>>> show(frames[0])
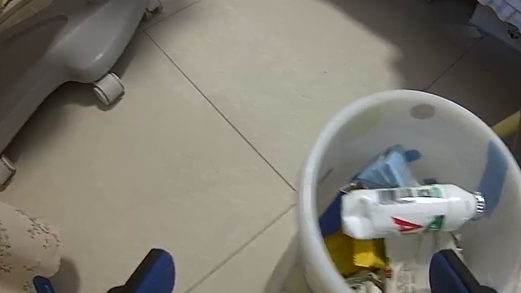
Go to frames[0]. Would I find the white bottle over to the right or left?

right

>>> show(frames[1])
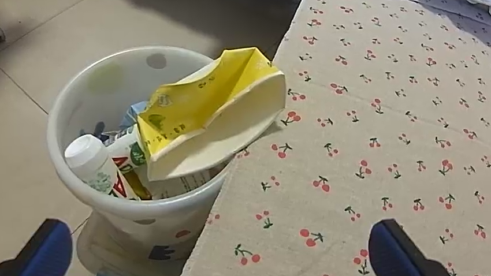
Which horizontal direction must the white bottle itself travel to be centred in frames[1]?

right

